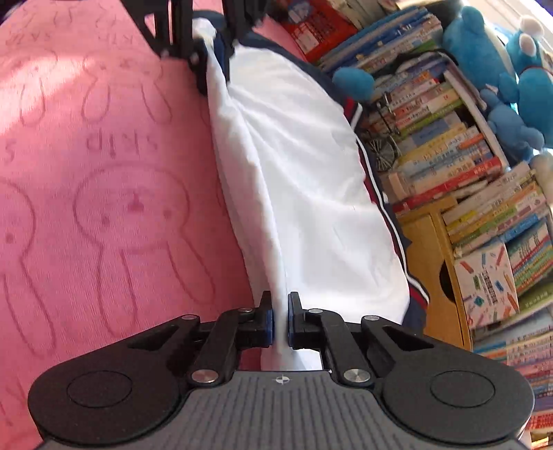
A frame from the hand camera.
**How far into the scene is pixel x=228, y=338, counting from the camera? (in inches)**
2.9 inches

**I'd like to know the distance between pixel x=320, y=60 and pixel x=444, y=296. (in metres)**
0.482 metres

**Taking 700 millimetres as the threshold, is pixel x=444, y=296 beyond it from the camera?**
No

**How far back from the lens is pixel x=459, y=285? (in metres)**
0.317 metres

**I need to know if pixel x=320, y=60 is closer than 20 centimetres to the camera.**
No

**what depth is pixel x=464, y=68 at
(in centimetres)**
28.7 centimetres

